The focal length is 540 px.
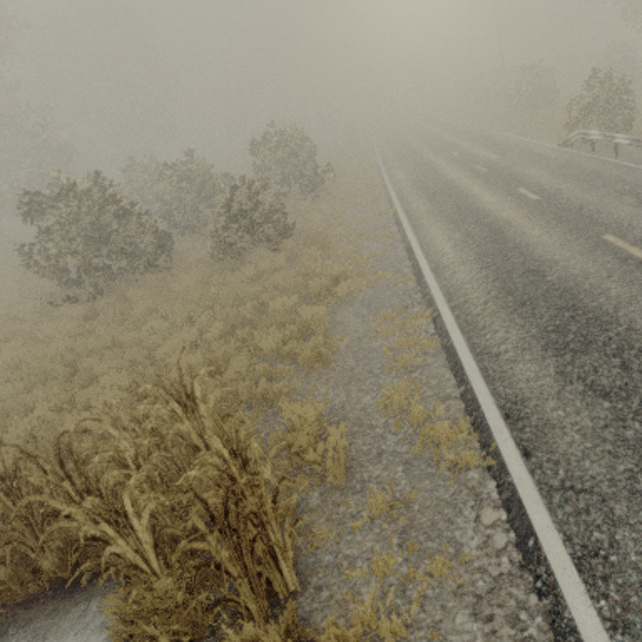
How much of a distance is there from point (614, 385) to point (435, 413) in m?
2.19

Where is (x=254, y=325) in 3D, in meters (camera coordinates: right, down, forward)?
(-1.35, 0.03, 12.04)

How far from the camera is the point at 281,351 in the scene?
9.84 meters

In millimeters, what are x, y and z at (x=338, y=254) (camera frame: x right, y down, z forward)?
(550, -1859, 14654)

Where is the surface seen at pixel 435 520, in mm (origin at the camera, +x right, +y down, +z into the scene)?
(1151, 1926, 5333)

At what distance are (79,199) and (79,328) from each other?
14.6 feet

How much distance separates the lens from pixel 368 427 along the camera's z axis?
708 cm

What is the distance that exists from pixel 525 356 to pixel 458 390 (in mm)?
1025

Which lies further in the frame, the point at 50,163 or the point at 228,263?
the point at 50,163

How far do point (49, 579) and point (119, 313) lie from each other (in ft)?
30.9

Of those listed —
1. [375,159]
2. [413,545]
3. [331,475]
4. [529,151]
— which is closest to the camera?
[413,545]

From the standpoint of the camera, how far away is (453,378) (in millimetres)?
7411

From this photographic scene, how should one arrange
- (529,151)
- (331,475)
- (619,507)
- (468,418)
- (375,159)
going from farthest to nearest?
1. (375,159)
2. (529,151)
3. (468,418)
4. (331,475)
5. (619,507)

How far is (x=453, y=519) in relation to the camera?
5273 millimetres

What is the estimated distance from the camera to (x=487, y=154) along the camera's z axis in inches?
885

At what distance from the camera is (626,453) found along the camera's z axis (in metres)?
4.96

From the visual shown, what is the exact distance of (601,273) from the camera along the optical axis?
8.50 metres

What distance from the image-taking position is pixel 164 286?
15.7 meters

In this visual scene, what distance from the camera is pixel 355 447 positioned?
267 inches

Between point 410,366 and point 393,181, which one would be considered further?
point 393,181

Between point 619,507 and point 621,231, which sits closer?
point 619,507
